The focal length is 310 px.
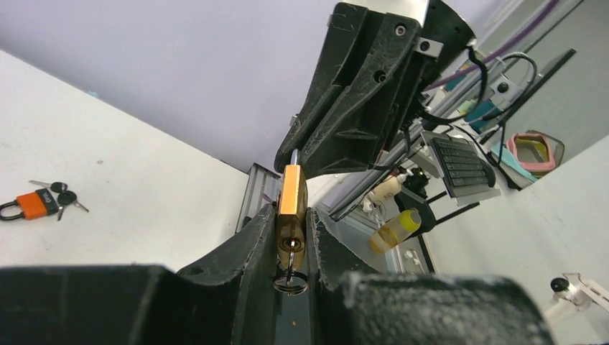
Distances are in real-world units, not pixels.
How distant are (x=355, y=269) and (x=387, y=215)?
1258mm

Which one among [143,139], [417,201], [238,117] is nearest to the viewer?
[143,139]

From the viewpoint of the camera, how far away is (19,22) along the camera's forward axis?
27.23 inches

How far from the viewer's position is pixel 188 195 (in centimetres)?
71.6

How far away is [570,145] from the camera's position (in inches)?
87.22

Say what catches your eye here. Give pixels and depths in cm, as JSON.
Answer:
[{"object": "orange padlock", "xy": [32, 203], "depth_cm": 49.6}, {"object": "key", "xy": [291, 246], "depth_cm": 12.3}]

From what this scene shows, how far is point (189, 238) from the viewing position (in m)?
0.65

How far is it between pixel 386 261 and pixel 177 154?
2.316 feet

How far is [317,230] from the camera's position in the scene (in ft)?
0.35

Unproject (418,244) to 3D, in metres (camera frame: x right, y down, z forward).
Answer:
(1.098, 0.648, 2.944)

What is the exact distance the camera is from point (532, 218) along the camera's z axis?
7.223ft

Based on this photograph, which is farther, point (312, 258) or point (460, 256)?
point (460, 256)

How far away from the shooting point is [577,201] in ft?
6.60

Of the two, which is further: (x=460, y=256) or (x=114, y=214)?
(x=460, y=256)

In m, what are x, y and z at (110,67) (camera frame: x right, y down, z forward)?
(-0.468, -0.266, 0.750)

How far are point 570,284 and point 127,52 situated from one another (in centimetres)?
126.7

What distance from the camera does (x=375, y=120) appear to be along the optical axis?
8.13 inches

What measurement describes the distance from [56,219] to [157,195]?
18.4 cm
